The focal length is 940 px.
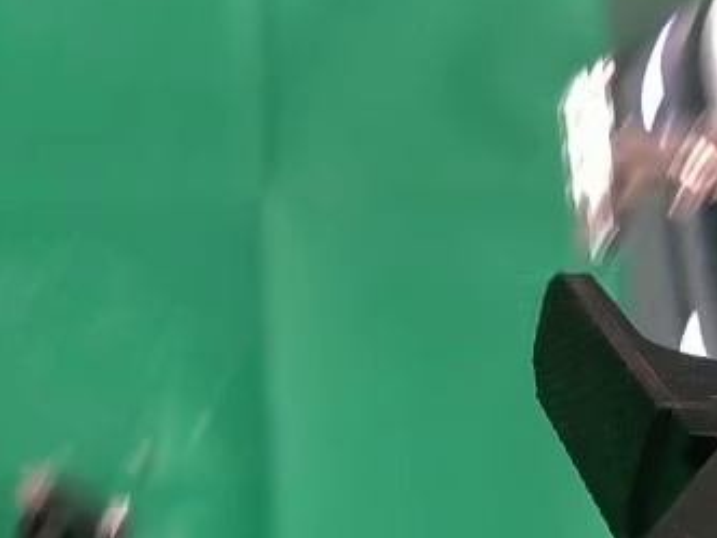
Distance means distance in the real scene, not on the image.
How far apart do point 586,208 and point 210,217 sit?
153 mm

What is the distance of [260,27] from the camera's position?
0.40 metres

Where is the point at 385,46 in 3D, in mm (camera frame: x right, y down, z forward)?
(10, -94, 403)

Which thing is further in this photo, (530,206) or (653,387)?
(530,206)

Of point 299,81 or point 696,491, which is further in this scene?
point 299,81

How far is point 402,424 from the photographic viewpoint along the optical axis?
1.252ft

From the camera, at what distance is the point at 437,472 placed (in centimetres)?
38.1

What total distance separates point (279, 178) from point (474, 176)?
8.0 cm

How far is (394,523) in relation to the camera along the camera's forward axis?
0.38 m

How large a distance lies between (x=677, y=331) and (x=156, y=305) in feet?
0.68

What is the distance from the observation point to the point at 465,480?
38.2cm

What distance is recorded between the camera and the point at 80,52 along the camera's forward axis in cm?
38.8

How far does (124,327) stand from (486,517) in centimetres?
16.0

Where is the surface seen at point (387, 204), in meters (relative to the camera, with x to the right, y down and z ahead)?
(0.010, -0.027, 0.394)

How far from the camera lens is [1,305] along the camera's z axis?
36.9 cm

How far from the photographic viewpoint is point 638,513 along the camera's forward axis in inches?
5.35

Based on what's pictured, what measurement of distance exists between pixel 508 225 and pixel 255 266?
4.09 inches

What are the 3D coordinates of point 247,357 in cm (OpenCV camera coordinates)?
(-4.6, 3.6, 37.8)

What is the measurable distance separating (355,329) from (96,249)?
0.11 meters

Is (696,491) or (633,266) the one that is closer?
(696,491)

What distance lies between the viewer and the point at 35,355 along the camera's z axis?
14.48 inches
